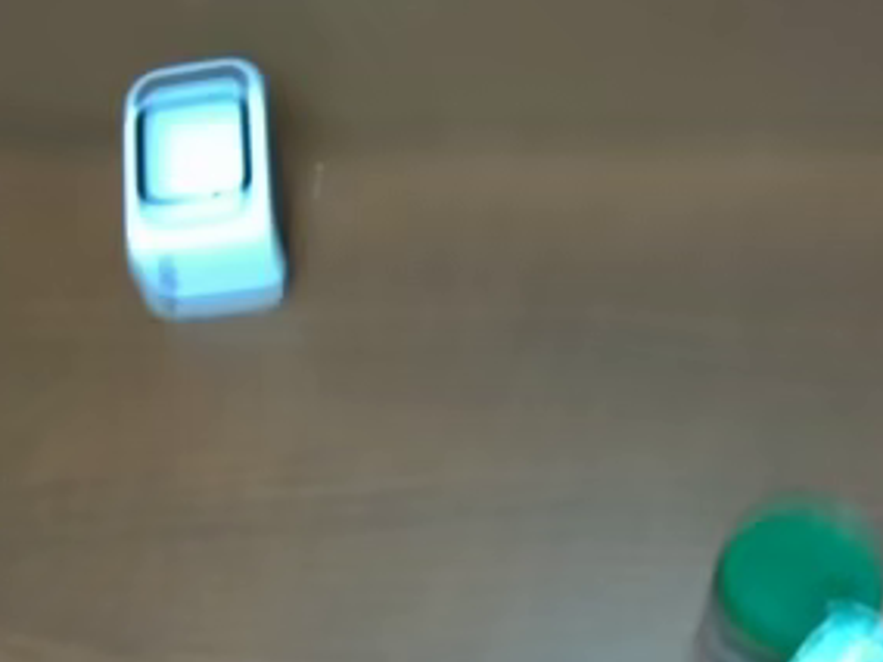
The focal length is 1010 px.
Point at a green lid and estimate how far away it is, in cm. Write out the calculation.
Pixel: (797, 564)
Edges: (725, 614), (868, 532)
Size in pixels = sqrt((868 - 725)^2 + (614 - 532)^2) = 165 px
Real size: about 6.8 cm
Distance from the camera = focal length * real size / size in pixels = 1010 * 6.8 / 165 = 41.6 cm
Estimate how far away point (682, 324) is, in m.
0.582
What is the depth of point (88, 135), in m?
0.755
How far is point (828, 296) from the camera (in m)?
0.575
